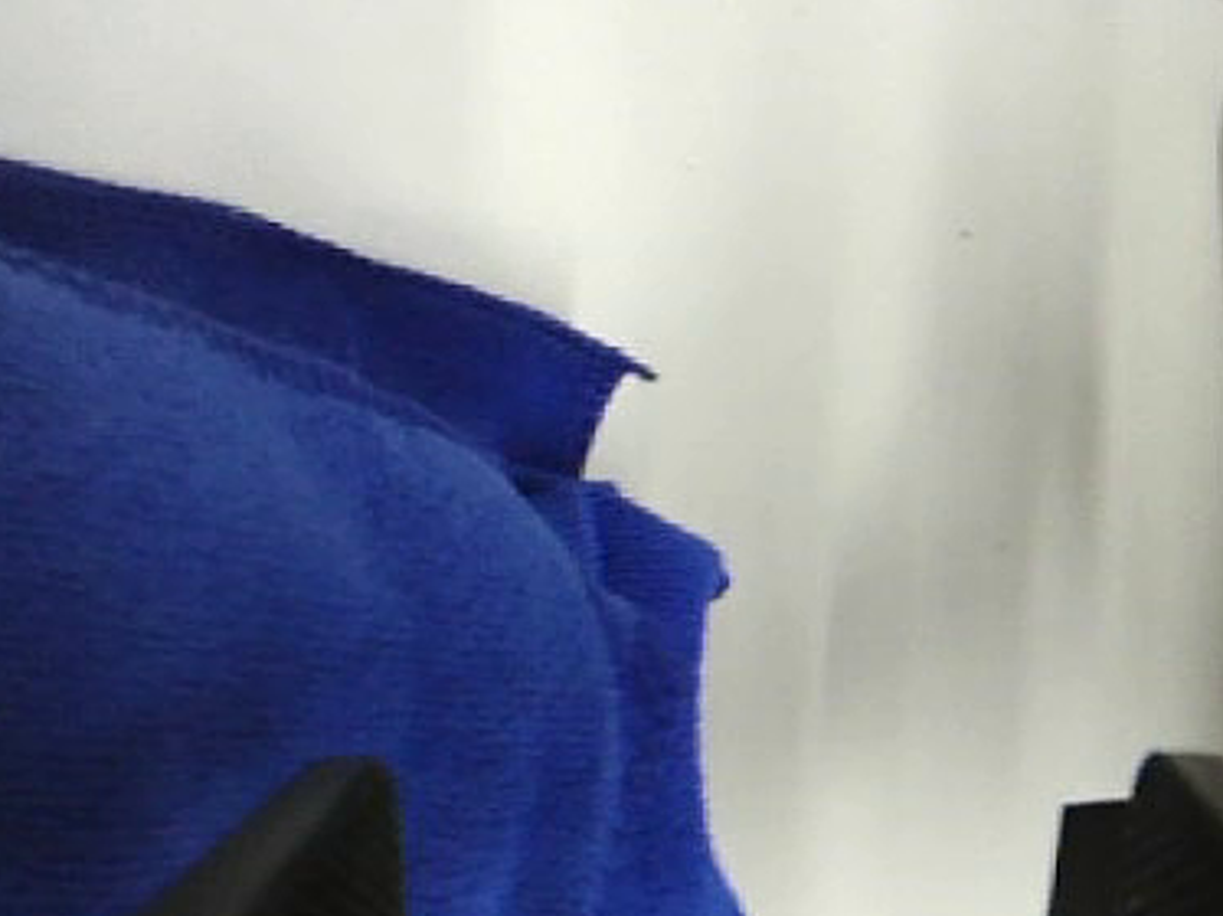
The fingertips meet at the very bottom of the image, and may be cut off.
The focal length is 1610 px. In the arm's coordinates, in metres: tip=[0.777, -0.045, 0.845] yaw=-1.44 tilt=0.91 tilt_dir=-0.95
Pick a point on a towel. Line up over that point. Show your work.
Towel: pixel (135, 505)
Where the gripper would land: (15, 707)
Error right in the image: about -0.017 m, ignoring height (the point only appears right of the landing spot because of the viewpoint)
Error up in the image: about 0.025 m
Image right, in the arm's axes = (cos(yaw), sin(yaw)) = (cos(-1.44), sin(-1.44)) = (0.130, -0.991)
Image up, in the arm's axes = (-sin(yaw), cos(yaw)) = (0.991, 0.130)
Move = error right * image right + error up * image up = -0.017 * (0.130, -0.991) + 0.025 * (0.991, 0.130) = (0.023, 0.020) m
Target = tip + move = (0.777, -0.045) + (0.023, 0.020) = (0.800, -0.025) m
Length of the move = sqrt(0.023^2 + 0.020^2) = 0.030 m
Lined up already (within 0.02 m)? 0.030 >= 0.02, so no
